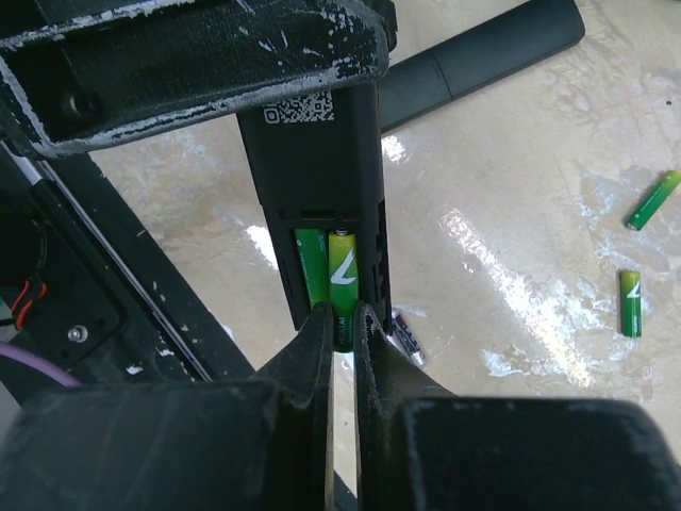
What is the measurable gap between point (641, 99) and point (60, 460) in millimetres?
347

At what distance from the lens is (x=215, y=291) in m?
0.312

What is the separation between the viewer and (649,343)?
0.276 m

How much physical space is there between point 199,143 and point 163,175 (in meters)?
0.037

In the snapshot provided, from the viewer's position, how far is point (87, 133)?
0.312 feet

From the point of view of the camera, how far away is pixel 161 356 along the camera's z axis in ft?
1.033

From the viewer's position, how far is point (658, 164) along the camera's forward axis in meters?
0.274

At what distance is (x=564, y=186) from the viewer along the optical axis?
281 mm

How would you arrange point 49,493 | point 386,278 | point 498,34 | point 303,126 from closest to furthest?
point 49,493 → point 303,126 → point 386,278 → point 498,34

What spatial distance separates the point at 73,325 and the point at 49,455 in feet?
1.121

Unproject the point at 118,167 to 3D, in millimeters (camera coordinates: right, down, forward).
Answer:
(-177, -73, 319)

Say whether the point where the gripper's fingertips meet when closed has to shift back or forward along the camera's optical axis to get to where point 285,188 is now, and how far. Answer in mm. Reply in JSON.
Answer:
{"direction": "back", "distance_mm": 26}

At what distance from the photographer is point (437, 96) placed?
0.278 meters

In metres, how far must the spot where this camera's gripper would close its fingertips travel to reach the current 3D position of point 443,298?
0.158

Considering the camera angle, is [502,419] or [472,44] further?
[472,44]

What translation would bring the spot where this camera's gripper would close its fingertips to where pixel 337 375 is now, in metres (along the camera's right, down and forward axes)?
(-0.007, 0.064, 0.153)

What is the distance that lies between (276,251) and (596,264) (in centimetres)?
23.6

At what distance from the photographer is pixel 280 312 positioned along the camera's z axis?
306 millimetres

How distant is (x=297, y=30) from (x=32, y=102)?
0.193 ft

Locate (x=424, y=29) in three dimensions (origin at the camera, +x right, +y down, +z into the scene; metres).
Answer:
(0.052, -0.162, 0.290)

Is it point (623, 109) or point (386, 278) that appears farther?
point (623, 109)

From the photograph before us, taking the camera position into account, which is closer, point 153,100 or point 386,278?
point 153,100

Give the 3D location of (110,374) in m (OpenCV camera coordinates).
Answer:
(-0.183, 0.086, 0.318)

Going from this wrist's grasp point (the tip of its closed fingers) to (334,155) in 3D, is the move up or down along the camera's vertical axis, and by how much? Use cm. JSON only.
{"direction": "up", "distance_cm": 4.7}

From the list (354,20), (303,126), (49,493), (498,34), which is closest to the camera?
(49,493)

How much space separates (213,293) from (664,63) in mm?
347

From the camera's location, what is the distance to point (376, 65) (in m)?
0.092
